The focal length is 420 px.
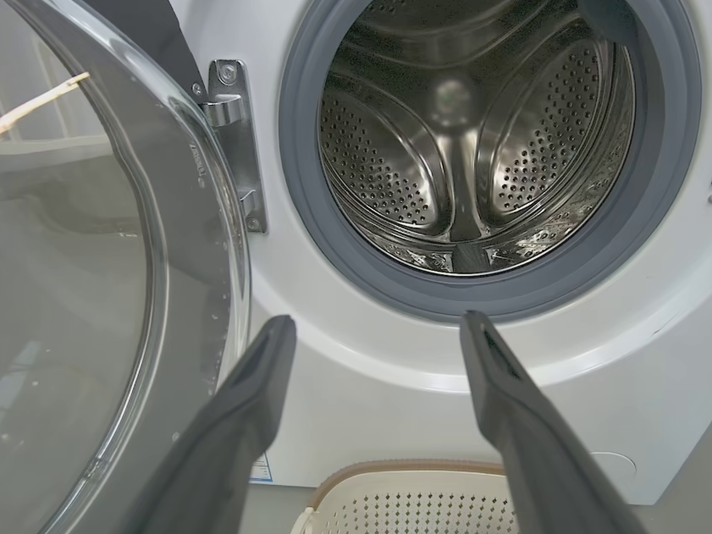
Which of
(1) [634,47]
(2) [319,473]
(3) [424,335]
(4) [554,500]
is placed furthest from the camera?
(2) [319,473]

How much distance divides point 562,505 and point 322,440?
449 mm

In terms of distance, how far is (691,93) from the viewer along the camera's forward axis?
269 millimetres

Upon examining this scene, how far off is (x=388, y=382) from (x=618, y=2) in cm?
36.7

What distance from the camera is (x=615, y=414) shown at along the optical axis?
41.4cm

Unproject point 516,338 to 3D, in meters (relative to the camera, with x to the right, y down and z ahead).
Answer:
(0.155, 0.070, 0.399)

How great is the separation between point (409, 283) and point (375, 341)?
0.069 meters

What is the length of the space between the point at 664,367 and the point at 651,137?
222 mm

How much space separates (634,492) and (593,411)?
6.69 inches

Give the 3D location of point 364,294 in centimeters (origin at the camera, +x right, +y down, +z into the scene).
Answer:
(0.8, 2.6, 39.1)

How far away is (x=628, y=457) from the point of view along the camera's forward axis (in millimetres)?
449

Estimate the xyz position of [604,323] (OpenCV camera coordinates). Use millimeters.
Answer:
(232, 54, 376)

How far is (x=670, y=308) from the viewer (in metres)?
0.350

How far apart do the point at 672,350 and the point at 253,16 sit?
1.461ft

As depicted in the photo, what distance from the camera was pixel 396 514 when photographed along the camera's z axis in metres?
0.464

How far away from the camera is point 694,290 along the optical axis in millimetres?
337

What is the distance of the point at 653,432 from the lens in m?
0.424

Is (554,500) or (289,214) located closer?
(554,500)

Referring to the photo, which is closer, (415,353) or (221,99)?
(221,99)

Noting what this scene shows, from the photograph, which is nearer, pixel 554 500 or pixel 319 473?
pixel 554 500

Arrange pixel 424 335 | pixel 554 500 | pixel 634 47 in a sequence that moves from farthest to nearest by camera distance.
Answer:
1. pixel 424 335
2. pixel 634 47
3. pixel 554 500

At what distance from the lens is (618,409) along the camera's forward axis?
410 millimetres

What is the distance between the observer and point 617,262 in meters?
0.344
